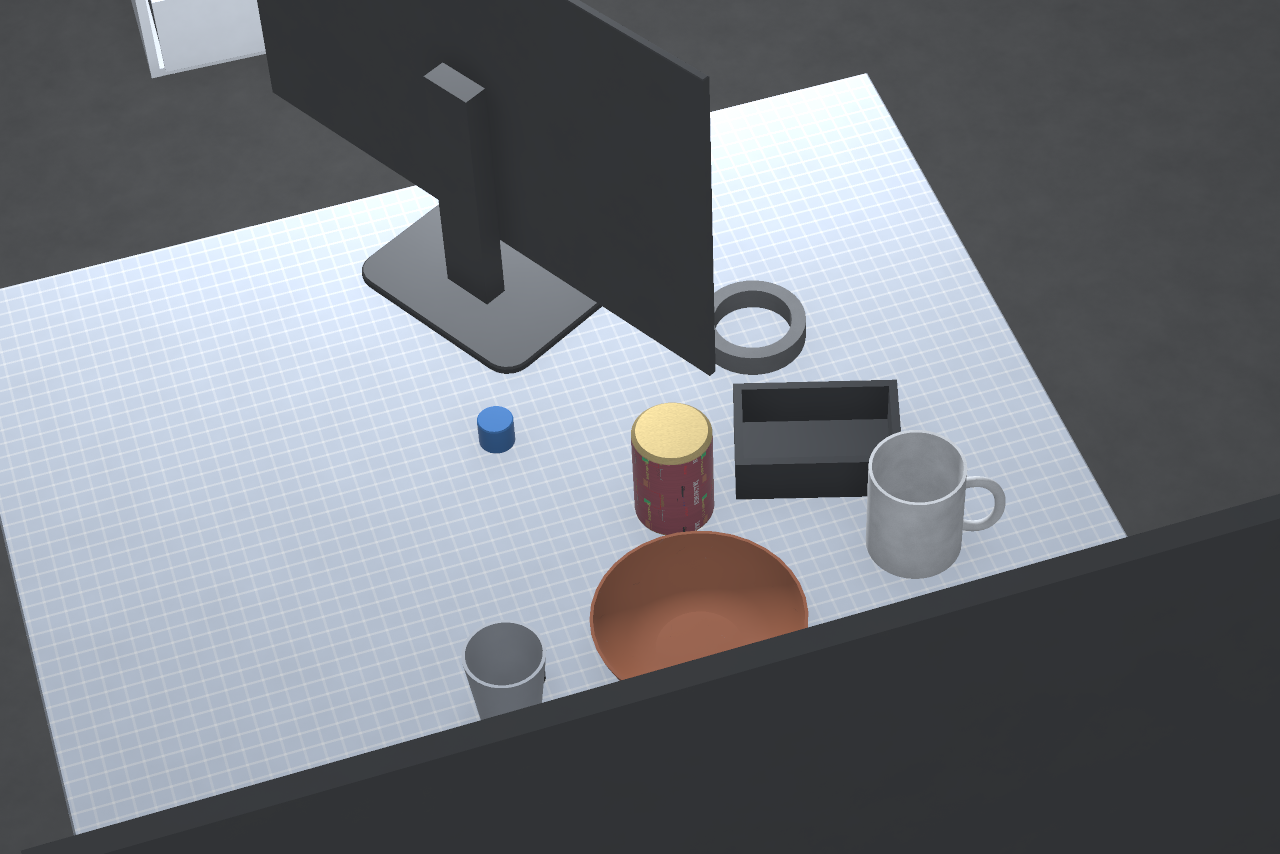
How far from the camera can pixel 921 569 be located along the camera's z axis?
2.680 meters

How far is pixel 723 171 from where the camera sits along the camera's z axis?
3045mm

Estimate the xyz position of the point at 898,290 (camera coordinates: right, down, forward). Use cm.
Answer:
(25.5, -13.5, 292.6)

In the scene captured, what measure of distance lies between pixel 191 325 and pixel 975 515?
0.798 m

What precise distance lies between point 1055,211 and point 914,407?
4.359ft

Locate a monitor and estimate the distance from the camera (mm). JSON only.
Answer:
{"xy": [518, 164], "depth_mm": 2769}

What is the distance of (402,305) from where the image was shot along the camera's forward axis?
9.595ft

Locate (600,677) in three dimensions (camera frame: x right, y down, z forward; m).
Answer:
(-0.035, 0.222, 2.629)

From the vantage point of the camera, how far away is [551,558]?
8.922 ft

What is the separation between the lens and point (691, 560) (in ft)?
8.791

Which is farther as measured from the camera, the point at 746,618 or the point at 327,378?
the point at 327,378

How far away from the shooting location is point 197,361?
2896 mm

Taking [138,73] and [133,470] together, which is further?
[138,73]

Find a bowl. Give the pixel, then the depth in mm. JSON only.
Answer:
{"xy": [691, 601], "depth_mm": 2675}

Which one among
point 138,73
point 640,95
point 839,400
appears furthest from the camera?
point 138,73

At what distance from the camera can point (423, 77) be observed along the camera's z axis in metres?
2.796

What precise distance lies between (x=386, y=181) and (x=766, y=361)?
1435 millimetres

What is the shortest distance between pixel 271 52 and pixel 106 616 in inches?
24.81

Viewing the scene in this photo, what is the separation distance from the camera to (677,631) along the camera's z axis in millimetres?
2655
